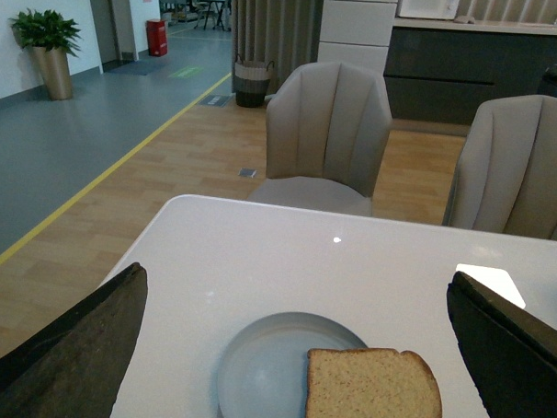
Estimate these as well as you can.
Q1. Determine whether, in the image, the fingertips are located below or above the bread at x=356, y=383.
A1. above

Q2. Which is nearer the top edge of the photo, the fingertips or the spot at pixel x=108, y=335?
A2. the fingertips

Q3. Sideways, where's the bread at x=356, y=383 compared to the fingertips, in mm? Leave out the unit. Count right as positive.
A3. 99

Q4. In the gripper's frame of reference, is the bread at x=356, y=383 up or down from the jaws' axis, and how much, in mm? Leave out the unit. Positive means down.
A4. 321

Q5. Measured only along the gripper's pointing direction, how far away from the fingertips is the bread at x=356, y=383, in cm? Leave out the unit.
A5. 18.2

